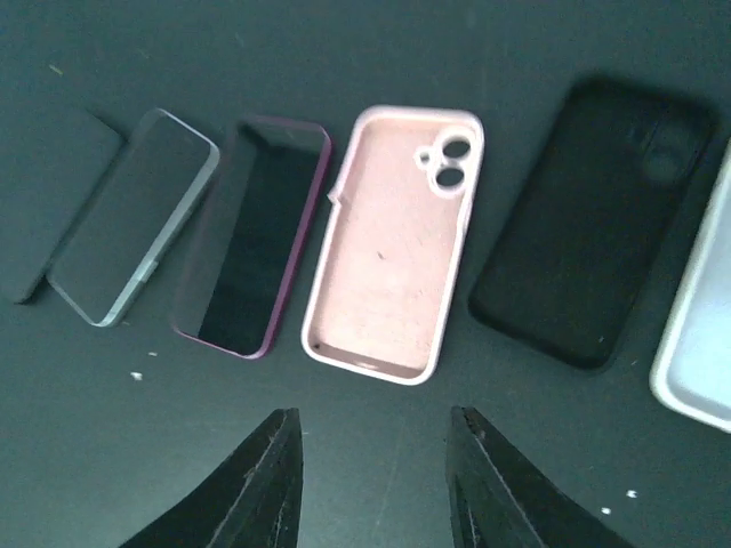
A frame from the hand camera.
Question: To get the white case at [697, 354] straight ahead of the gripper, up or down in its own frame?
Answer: down

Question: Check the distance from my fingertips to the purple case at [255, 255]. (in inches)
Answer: 7.6

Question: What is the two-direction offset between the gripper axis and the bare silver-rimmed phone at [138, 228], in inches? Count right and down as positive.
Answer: [-6.2, 1.2]

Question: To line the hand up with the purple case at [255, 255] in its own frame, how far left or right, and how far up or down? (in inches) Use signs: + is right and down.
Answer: [-2.8, 1.4]

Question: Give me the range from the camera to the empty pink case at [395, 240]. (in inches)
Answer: 9.9

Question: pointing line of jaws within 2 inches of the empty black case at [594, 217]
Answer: No

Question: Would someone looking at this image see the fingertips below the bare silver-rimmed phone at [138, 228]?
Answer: Yes

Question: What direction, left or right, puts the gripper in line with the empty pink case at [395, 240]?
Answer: right

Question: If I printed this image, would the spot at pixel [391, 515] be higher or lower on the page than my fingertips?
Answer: Lower

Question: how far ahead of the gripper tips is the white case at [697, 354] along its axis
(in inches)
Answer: 3.8

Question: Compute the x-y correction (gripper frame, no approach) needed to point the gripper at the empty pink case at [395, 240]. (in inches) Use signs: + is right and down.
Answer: [0.5, 0.8]

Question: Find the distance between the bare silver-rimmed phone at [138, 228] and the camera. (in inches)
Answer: 11.8

